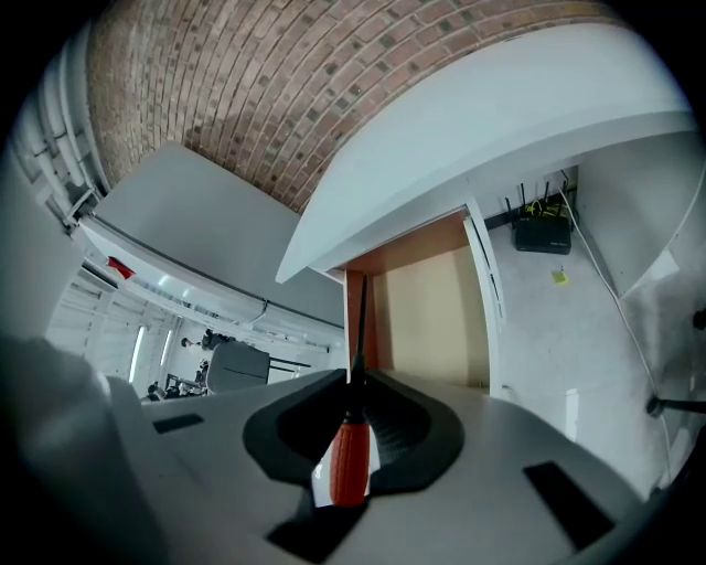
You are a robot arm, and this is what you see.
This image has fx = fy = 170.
Tell me the distance from the camera to the open drawer at (432, 315). Measure in cm. Number only.
33.0
Which is closer: pixel (487, 308), pixel (460, 152)?
pixel (460, 152)
What depth would a depth sensor at the camera report for pixel (332, 206)? Measure in cm. Number only.
26.1
So which is further, pixel (332, 360) or pixel (236, 385)?
pixel (332, 360)
When you look at this photo, can you tell me which of the two, pixel (491, 318) or pixel (306, 185), is positioned farther away from the camera that took it?
pixel (306, 185)
